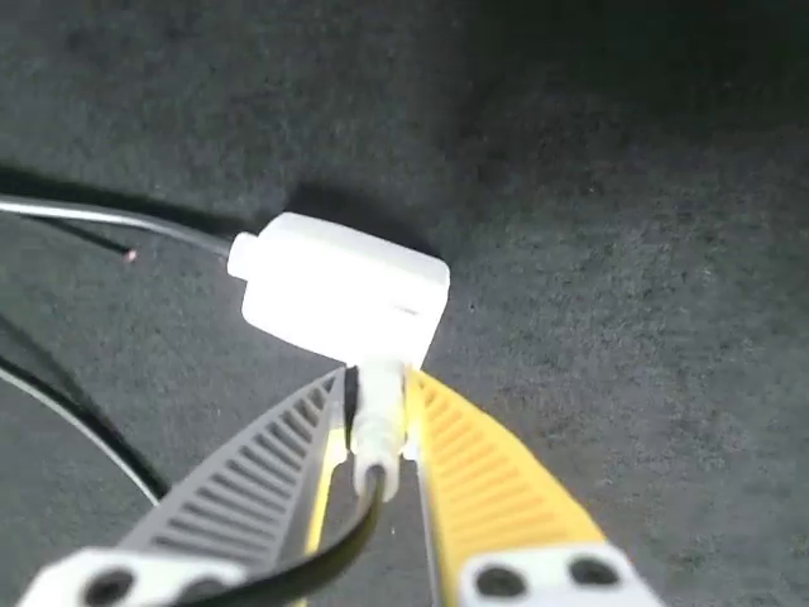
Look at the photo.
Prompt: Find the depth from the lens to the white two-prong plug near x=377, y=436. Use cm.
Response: approx. 11.7 cm

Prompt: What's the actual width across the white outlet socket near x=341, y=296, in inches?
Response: approx. 1.4 in

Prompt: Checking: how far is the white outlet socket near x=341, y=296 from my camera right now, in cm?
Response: approx. 14.9 cm

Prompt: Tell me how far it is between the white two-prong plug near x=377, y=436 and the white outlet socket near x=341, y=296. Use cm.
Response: approx. 4.4 cm

